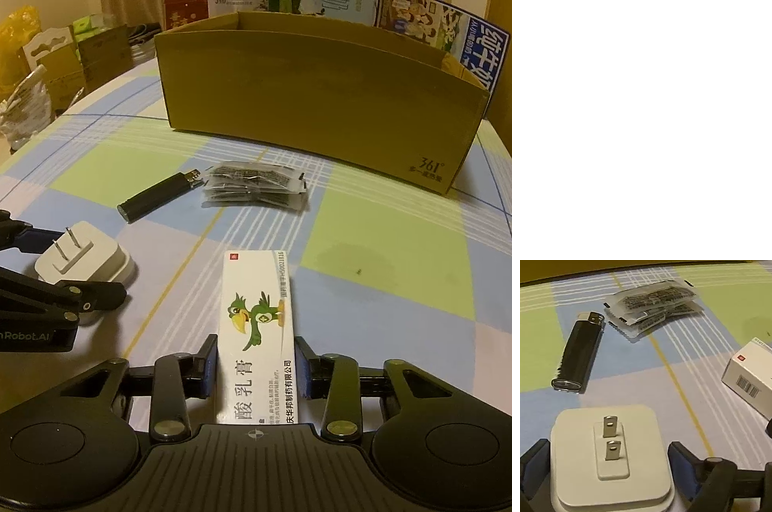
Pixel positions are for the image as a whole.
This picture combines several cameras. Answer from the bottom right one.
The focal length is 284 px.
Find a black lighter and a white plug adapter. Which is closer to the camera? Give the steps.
Black lighter: pixel (580, 353), depth ≈ 21.2 cm
White plug adapter: pixel (611, 460), depth ≈ 12.9 cm
Comparison: 12.9 < 21.2
Answer: white plug adapter
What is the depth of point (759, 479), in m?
0.086
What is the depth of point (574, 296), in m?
0.275
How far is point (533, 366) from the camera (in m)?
0.215
